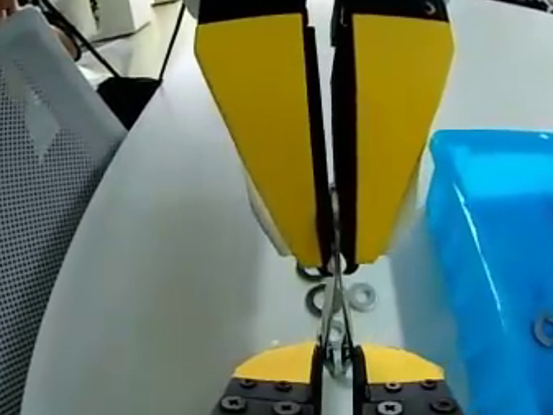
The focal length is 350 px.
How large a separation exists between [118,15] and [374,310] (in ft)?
11.801

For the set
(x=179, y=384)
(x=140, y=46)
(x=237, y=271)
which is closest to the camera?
(x=179, y=384)

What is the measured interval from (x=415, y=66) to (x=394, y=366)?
82 mm

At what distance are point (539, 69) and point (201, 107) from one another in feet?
1.368

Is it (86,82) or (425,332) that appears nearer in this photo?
(425,332)

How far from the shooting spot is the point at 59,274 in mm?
199

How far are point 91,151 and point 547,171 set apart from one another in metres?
0.356

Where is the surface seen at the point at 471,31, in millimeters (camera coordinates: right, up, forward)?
(287, 270, 416)

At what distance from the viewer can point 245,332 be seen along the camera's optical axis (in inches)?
6.50

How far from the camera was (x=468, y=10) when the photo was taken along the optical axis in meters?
0.495

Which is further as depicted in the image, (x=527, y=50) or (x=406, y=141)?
(x=527, y=50)

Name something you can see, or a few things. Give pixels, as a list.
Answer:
- thin metal tweezers (335, 320)

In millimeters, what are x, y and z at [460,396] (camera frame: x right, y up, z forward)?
(79, -89, 126)

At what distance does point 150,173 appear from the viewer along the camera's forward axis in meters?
0.255

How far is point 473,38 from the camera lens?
0.396 meters

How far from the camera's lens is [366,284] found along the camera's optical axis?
175 millimetres

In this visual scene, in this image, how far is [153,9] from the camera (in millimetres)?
3470

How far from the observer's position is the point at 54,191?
0.239 meters
